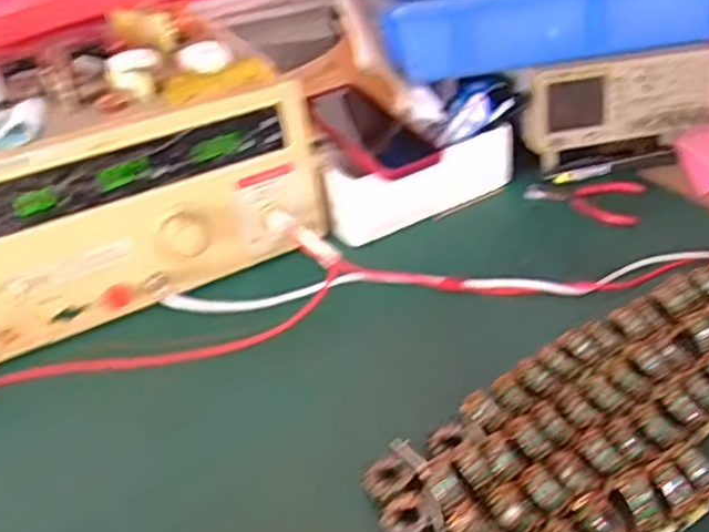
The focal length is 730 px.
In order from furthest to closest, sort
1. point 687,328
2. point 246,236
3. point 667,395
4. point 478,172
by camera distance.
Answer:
point 478,172 > point 246,236 > point 687,328 > point 667,395

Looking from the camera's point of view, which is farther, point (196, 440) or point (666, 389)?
point (196, 440)

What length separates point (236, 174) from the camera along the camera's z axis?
678mm

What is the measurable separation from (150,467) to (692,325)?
0.550 metres

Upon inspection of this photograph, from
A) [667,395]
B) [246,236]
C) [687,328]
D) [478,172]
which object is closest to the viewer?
[667,395]

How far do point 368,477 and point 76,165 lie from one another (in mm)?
335

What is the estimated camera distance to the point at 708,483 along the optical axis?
1.377 ft

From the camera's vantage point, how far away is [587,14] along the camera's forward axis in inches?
28.78

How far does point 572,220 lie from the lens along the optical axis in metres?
0.741

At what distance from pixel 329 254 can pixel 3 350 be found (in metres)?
0.276

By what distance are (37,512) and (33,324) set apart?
0.207 metres

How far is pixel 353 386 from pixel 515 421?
12.57 inches

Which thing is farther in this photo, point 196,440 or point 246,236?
point 196,440

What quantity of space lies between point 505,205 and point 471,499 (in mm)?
379

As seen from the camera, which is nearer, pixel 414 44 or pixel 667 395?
pixel 667 395

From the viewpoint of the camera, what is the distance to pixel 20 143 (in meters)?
0.587

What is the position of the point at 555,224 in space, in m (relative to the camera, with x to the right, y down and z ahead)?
(0.212, -0.043, 0.739)

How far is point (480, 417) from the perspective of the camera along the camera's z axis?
49.5cm

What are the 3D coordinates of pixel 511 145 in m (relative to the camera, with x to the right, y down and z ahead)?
(0.176, -0.131, 0.793)

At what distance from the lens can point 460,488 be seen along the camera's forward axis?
44.7 centimetres

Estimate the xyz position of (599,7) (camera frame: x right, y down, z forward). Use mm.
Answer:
(250, -260, 724)

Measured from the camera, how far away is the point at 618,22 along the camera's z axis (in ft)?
2.403

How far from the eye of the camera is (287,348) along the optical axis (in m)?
0.788
